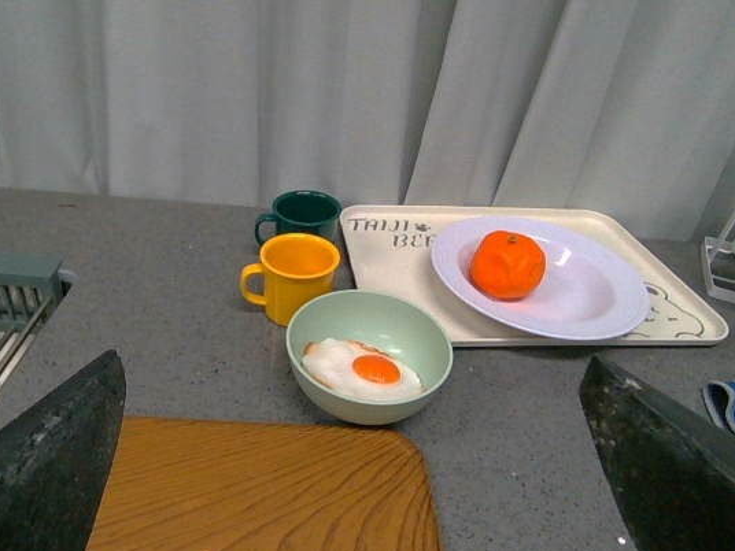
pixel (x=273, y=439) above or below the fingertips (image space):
below
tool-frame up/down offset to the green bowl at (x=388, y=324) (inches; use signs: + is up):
-9
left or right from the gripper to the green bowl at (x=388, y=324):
right
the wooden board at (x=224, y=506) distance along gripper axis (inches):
6
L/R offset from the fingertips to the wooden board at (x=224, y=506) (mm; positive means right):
-60
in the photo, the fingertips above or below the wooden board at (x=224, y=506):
above
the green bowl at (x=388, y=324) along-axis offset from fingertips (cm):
33
